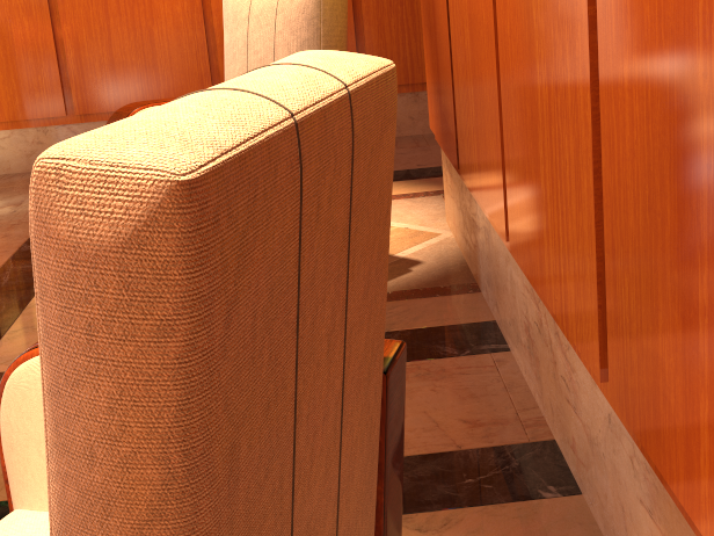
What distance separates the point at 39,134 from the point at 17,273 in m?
2.02

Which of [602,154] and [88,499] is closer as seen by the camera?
[88,499]

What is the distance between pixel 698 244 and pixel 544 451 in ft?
3.80

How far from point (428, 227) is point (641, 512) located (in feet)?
7.75

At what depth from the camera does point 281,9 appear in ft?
10.9

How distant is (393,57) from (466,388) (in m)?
3.36

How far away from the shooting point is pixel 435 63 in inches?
135

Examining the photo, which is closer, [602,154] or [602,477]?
[602,154]

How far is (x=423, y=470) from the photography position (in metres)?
2.16

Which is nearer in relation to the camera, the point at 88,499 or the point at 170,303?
the point at 170,303

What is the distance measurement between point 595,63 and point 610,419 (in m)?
0.61

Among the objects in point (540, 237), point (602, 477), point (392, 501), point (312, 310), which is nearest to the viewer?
point (312, 310)

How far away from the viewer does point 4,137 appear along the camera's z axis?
5629 millimetres

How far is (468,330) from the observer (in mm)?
2874

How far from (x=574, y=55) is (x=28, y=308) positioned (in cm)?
239

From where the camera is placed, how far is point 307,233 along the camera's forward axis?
854 millimetres

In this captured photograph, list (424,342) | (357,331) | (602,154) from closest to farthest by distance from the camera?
(357,331) < (602,154) < (424,342)

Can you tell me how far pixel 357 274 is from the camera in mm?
1032

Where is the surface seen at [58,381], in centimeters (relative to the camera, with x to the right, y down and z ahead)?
(-20, 7, 70)

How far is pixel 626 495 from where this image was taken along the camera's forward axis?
1.68 metres

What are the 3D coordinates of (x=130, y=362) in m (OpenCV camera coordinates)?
(-0.14, 0.06, 0.67)

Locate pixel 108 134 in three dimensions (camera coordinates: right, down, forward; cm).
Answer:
(-16, -9, 68)

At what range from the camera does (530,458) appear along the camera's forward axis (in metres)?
2.16
